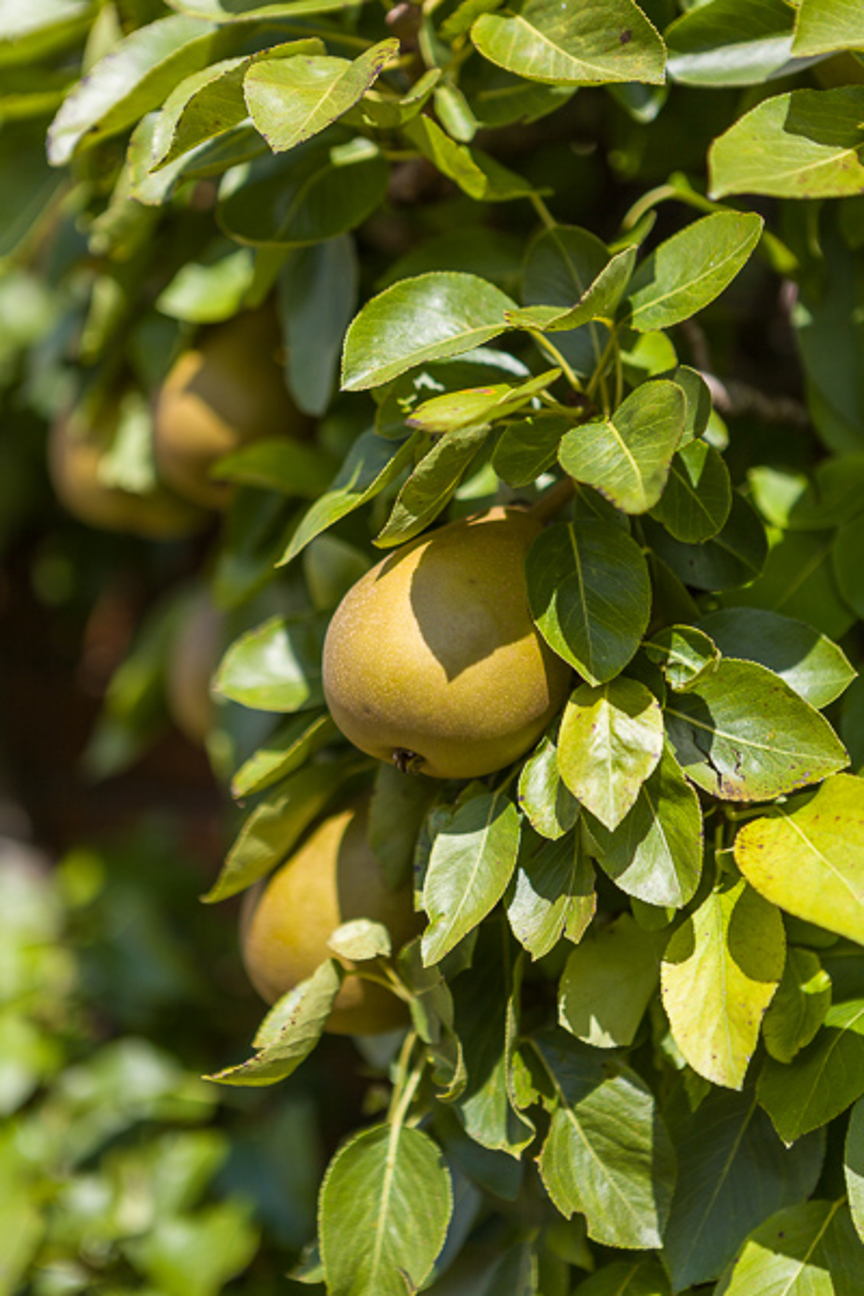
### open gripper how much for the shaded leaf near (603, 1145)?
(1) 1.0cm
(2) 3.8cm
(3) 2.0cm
2

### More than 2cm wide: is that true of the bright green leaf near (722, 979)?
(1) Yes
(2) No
1

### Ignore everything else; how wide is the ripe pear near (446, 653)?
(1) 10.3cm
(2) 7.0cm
2

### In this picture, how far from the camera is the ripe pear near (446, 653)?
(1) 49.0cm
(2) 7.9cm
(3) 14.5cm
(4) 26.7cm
1

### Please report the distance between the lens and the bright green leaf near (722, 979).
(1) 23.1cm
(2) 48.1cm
2

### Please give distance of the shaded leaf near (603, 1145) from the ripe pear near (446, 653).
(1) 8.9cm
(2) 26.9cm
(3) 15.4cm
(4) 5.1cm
3

